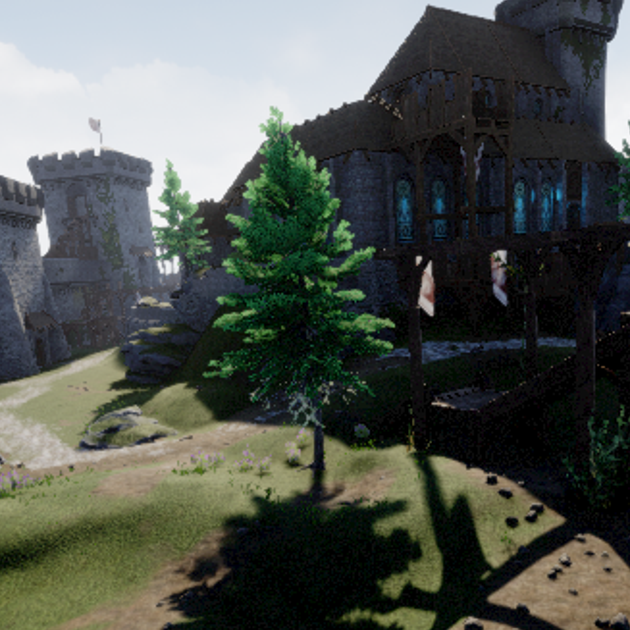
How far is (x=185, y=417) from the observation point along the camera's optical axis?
31905 millimetres

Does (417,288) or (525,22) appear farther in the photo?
(525,22)

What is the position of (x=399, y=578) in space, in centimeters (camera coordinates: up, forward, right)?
(-591, 1299, 189)

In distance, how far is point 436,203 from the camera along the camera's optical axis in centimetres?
4087

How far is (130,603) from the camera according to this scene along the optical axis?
13.7m

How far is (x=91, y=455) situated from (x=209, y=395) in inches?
314

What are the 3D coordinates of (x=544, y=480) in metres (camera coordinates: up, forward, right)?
(-5.14, 18.13, 7.04)

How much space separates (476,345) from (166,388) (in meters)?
19.4

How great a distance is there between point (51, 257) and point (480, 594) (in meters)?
68.7

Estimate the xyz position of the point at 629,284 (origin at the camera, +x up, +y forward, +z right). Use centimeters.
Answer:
(207, 4639, 2377)

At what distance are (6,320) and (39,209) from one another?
1456 cm

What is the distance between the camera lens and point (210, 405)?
32433 millimetres

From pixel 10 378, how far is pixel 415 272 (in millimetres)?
46272

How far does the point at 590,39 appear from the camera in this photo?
2102 inches

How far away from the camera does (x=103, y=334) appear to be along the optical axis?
72956mm

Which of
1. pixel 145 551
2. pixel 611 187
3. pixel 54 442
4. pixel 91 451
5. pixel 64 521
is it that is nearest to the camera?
pixel 145 551

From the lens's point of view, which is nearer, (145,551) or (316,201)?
(145,551)

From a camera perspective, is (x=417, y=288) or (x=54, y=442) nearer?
(x=417, y=288)

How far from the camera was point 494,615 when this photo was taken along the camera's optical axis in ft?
35.1

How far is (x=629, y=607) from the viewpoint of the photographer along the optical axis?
1042cm

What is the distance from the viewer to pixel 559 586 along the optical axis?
11.3 m

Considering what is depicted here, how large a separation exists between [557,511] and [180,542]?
9.83 metres

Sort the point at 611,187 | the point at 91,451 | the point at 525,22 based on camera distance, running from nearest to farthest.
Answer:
the point at 91,451, the point at 611,187, the point at 525,22
